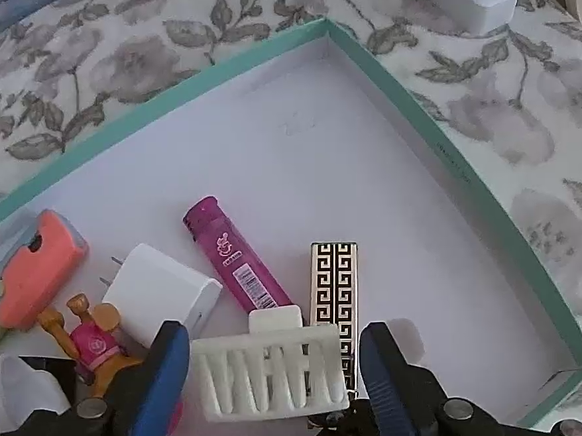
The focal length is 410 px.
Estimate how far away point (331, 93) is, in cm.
22.5
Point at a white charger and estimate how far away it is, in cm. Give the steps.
Position in the image: (154, 289)
Opposite edges: (137, 342), (179, 262)
Size in the image = √((179 − 137)² + (342 − 262)²) = 90 px
Real size ≈ 3.9 cm
Depth = focal length × real size / size in the image = 410 × 3.9 / 90 = 17.8 cm
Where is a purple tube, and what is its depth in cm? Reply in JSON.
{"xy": [223, 245], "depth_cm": 18.9}
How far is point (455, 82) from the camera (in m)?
0.219
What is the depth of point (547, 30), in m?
0.226
